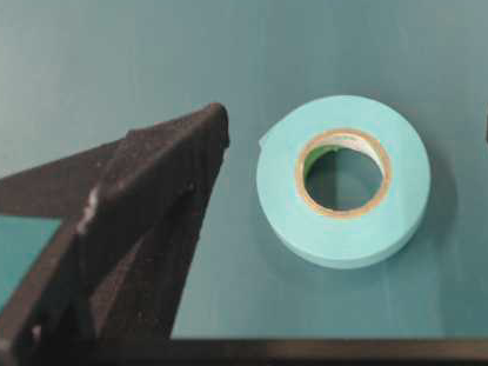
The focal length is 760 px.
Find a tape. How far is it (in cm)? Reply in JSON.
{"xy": [359, 237], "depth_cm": 22.5}
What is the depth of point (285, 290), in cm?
23.1
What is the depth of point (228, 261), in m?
0.24
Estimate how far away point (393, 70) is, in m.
0.26
